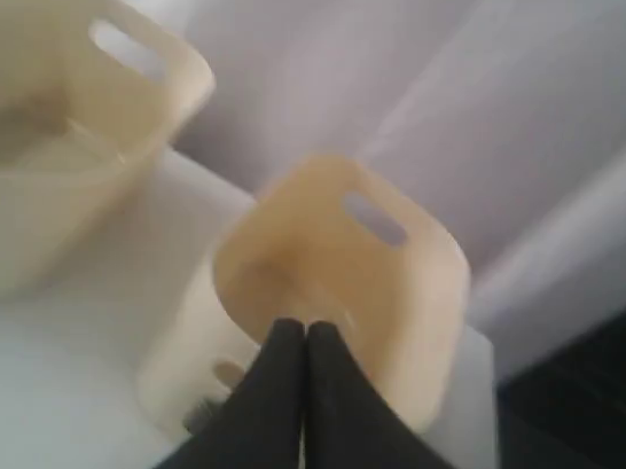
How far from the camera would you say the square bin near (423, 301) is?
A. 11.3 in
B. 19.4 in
B.

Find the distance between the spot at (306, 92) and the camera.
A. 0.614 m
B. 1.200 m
A.

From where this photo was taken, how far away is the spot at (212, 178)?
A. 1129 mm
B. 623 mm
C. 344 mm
B.

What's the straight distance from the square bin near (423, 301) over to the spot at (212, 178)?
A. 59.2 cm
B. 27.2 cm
B.

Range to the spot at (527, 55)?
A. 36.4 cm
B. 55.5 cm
B.

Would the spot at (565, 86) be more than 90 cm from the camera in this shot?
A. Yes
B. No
B.

